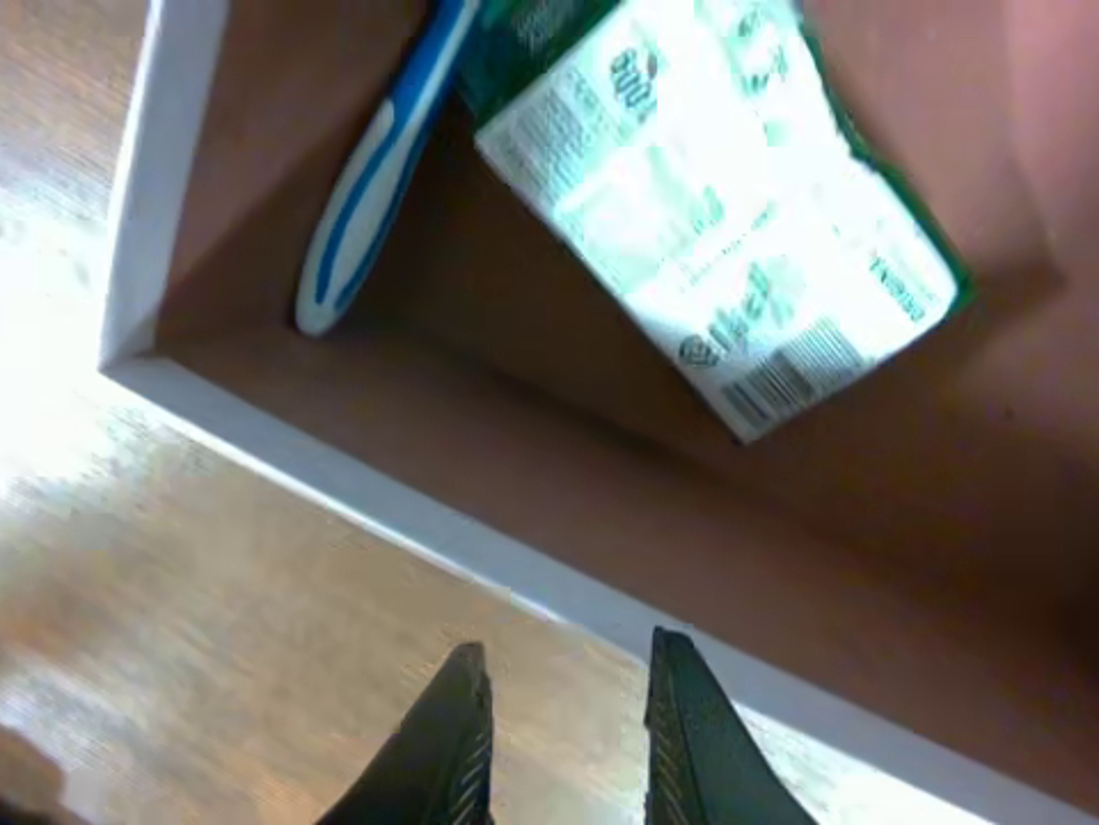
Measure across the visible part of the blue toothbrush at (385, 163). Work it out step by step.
True size ≈ 1.1 cm
Endpoints: (355, 150), (411, 175)
Size in pixels = √((411 - 355)² + (175 - 150)²) = 61 px
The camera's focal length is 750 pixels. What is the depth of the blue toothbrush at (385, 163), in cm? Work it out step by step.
Distance from the camera = focal length × true size / size in pixels = 750 × 1.1 / 61 = 13.5 cm
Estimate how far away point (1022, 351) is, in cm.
16.2
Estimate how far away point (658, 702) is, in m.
0.080
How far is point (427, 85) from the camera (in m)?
0.136
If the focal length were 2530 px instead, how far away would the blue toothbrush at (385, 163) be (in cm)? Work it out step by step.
Distance from the camera = focal length × true size / size in pixels = 2530 × 1.1 / 61 = 45.6 cm
